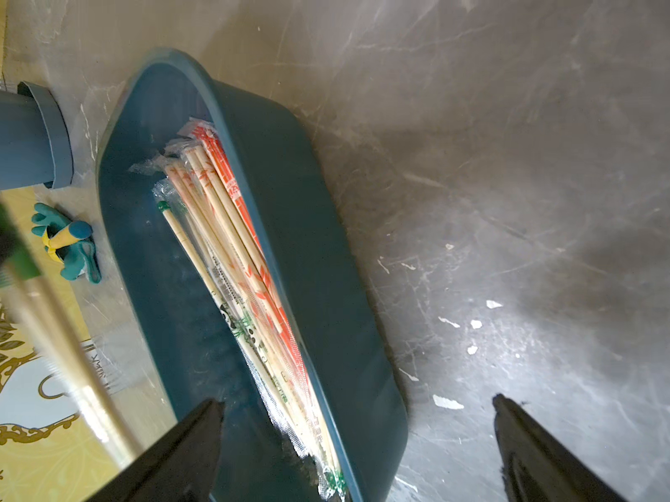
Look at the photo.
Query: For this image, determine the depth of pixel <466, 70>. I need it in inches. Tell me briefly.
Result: 4.5 inches, roughly.
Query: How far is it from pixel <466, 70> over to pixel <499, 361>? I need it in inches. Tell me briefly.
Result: Looks like 4.8 inches.
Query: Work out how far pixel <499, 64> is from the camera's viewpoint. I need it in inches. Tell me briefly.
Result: The camera is 4.2 inches from pixel <499, 64>.
